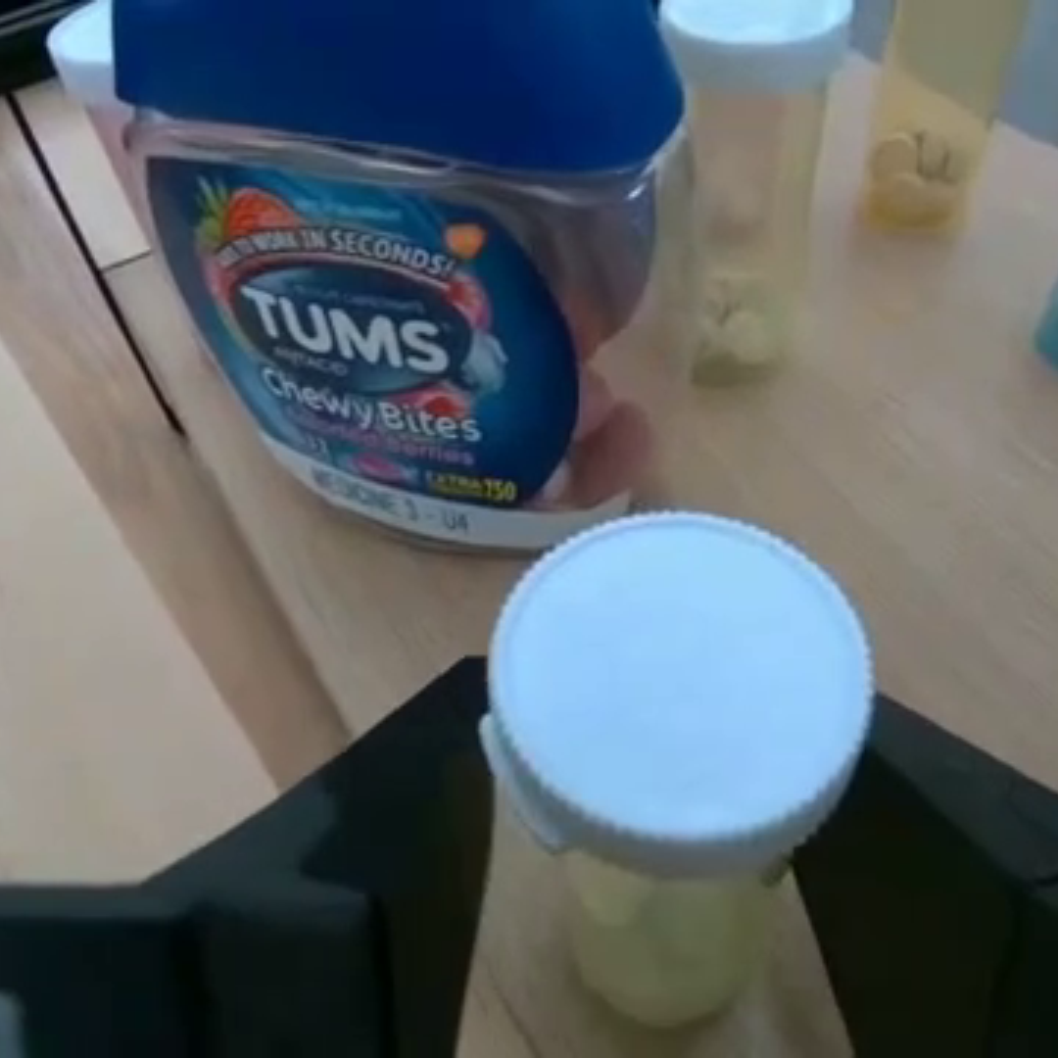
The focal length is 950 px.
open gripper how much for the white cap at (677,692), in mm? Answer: 28 mm
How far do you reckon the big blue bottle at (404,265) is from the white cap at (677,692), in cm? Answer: 6.2 cm
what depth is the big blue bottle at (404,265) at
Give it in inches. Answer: 4.3 in
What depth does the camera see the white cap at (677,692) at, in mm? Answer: 71 mm
